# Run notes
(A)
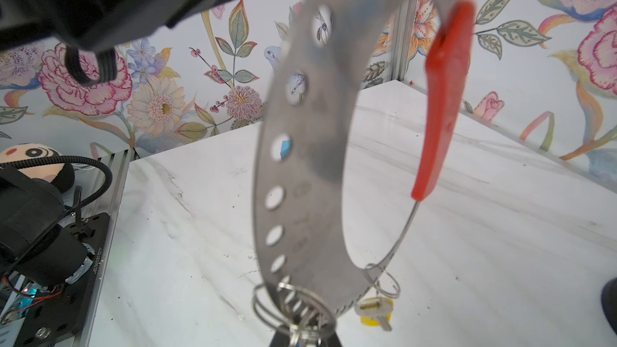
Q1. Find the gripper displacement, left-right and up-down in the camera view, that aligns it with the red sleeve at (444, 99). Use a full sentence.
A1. The in-plane displacement between the gripper axis and the red sleeve at (444, 99) amounts to 1.7 inches right and 3.2 inches up.

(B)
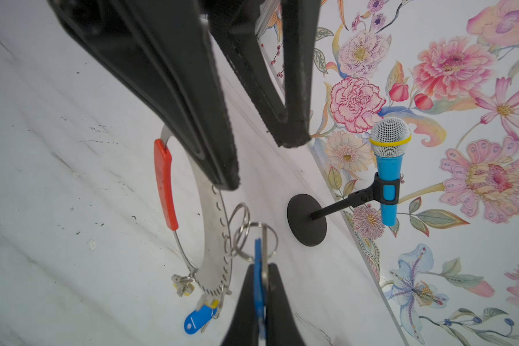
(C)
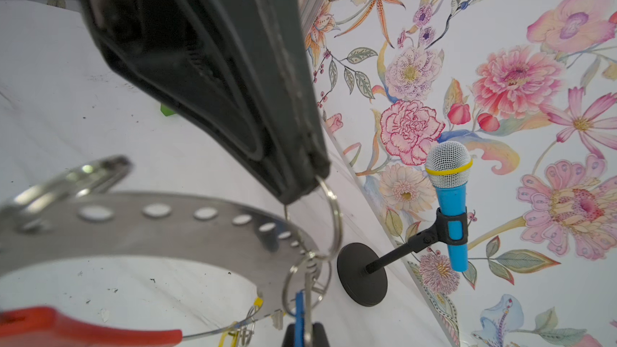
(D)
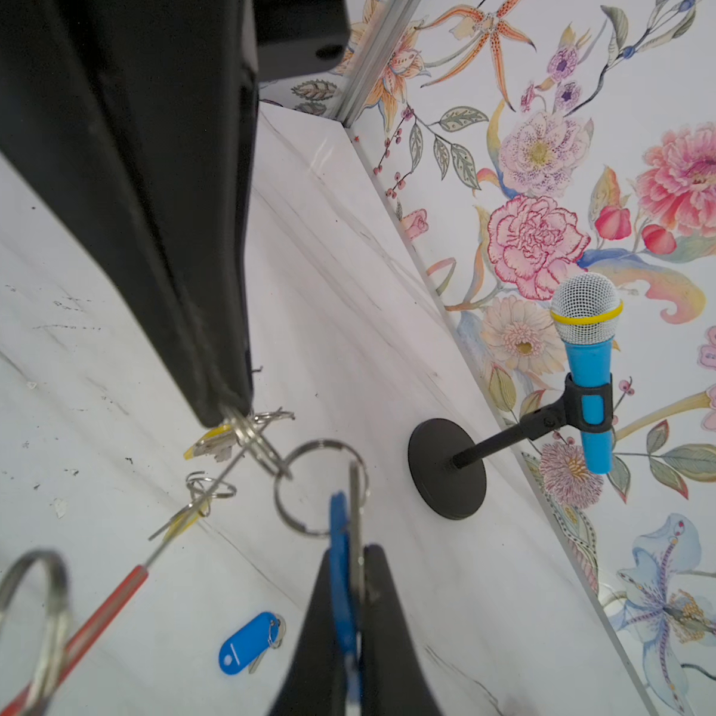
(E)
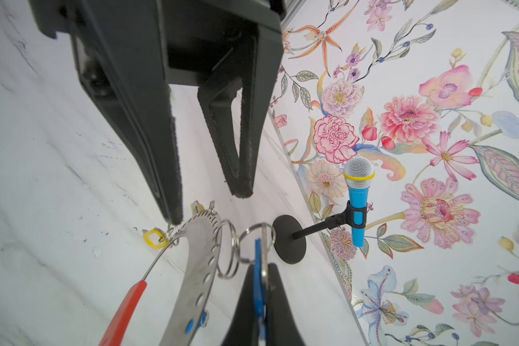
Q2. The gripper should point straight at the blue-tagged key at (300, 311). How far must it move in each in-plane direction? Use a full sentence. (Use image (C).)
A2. The sideways and vertical offset from the gripper's axis to the blue-tagged key at (300, 311) is 0.0 inches right and 0.8 inches up.

